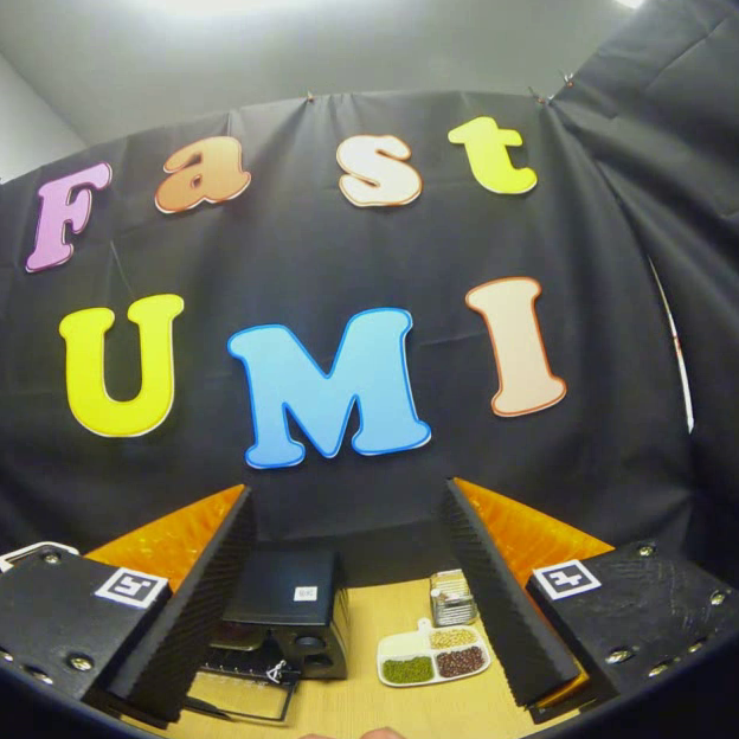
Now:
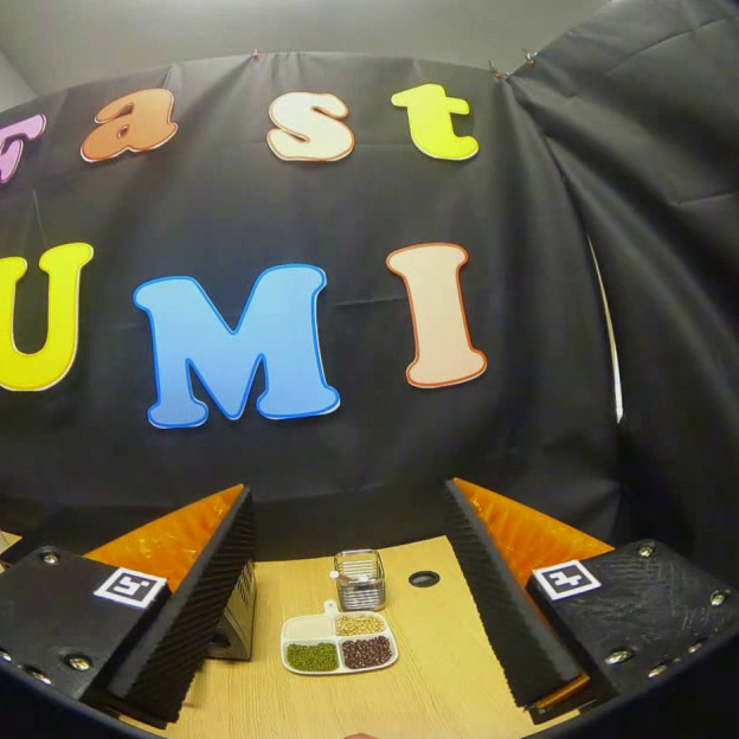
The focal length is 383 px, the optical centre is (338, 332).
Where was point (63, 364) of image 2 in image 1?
[160, 411]
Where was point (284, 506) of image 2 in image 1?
[381, 534]
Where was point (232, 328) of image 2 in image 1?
[326, 372]
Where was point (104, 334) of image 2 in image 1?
[199, 382]
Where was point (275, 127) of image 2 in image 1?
[345, 173]
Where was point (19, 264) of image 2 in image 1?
[106, 315]
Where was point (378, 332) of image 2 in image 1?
[463, 367]
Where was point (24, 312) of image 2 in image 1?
[115, 361]
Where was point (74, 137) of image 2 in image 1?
[144, 187]
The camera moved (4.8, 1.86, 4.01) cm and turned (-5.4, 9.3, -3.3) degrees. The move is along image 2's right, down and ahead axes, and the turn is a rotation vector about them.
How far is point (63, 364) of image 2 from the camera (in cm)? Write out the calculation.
Same point in image 1: (160, 411)
Lens distortion: too large to triangulate
Estimated depth ~ 59.3 cm
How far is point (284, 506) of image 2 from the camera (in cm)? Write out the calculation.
Same point in image 1: (381, 534)
Lens distortion: too large to triangulate
Estimated depth ~ 64.8 cm
